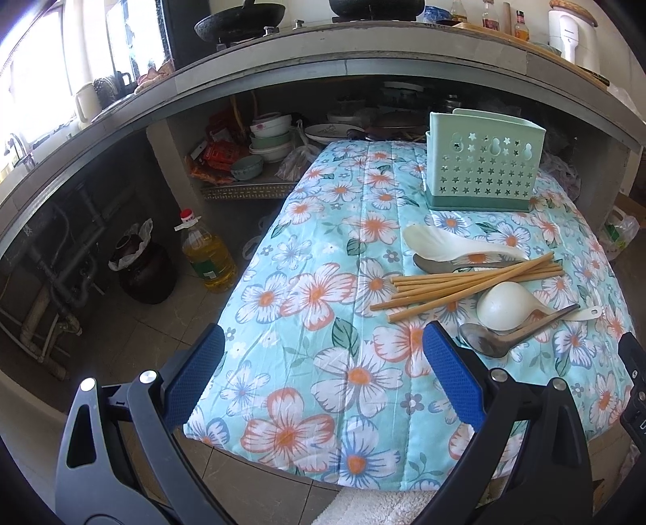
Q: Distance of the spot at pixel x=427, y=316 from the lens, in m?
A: Approx. 0.206 m
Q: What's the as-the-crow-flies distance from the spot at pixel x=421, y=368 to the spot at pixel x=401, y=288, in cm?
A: Approx. 8.3 cm
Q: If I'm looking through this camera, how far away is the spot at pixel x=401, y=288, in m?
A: Approx. 0.230 m
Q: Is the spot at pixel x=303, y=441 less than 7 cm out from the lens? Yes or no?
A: No
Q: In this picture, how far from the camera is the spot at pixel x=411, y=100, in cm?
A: Approx. 69.5 cm
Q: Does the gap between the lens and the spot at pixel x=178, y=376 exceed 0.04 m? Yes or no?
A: Yes
